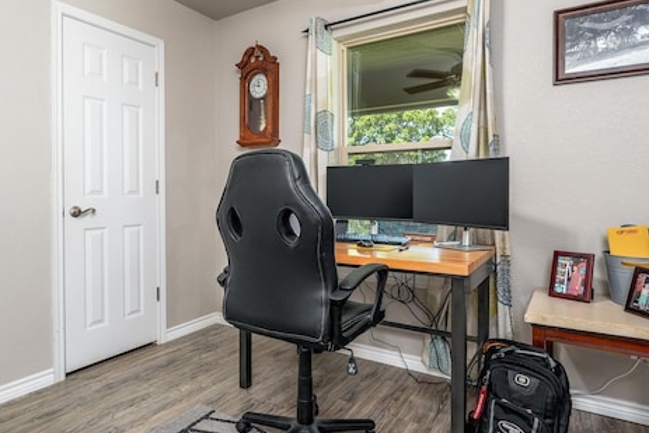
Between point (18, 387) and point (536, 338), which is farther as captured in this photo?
point (18, 387)

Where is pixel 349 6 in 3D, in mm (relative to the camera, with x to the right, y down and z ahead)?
(169, -1455, 2707)

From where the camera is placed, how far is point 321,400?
2.21 metres

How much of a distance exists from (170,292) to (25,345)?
99 centimetres

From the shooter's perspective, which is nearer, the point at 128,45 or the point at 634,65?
the point at 634,65

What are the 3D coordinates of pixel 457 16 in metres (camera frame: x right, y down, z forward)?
(0.80, -1.22, 2.41)

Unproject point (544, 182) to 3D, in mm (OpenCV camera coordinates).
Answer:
(1166, -185, 2199)

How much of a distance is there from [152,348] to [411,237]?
78.0 inches

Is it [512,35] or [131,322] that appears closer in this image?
[512,35]

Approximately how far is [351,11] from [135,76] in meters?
1.57

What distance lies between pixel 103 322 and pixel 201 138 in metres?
1.56

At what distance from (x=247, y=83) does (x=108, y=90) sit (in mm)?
1034

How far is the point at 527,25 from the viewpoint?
7.15 feet

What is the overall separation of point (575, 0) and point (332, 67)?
1.45 metres

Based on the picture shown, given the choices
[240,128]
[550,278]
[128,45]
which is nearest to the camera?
[550,278]

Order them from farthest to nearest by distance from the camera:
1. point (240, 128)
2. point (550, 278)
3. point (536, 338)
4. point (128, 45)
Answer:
point (240, 128)
point (128, 45)
point (550, 278)
point (536, 338)

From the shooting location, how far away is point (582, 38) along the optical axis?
6.73ft

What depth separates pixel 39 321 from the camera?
2282mm

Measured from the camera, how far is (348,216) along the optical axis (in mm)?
2585

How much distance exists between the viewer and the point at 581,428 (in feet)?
6.64

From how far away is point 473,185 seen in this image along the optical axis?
6.98ft

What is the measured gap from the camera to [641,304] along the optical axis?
68.7 inches

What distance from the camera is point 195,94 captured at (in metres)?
3.20
